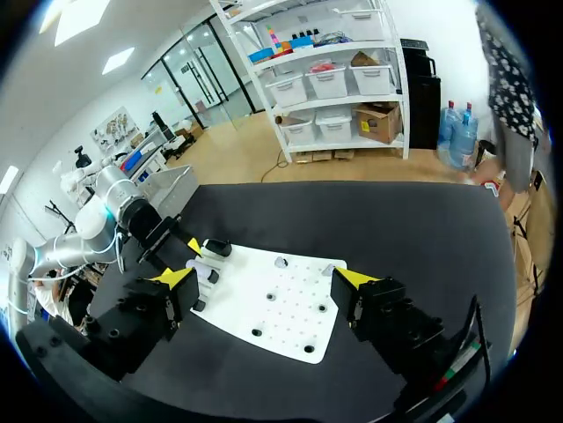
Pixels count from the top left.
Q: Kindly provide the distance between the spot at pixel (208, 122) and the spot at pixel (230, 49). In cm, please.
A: 191.0
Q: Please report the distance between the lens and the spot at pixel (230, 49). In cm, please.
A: 242.9
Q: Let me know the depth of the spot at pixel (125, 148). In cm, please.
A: 312.9
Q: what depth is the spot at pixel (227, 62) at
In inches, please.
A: 103.8
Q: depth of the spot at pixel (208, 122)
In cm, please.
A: 396.8
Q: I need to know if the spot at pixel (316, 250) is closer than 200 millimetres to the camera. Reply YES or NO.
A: NO.
